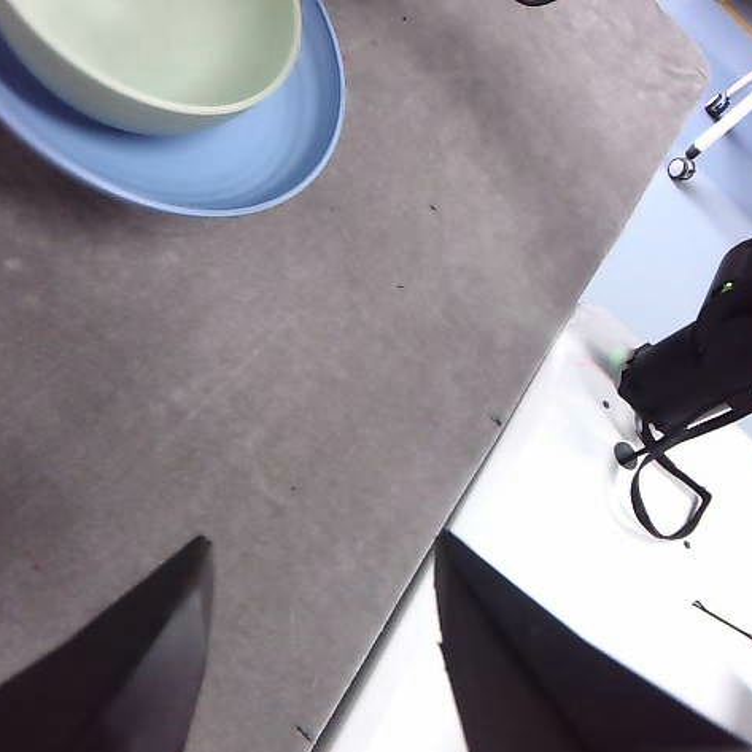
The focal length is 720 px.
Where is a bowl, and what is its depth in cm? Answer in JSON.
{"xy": [148, 54], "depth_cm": 40.4}
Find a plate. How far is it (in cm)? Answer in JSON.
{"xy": [237, 151], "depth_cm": 39.6}
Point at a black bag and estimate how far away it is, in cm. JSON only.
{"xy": [736, 334], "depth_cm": 42.3}
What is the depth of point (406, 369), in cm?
44.6
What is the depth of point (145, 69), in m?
0.401
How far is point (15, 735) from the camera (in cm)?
6.9
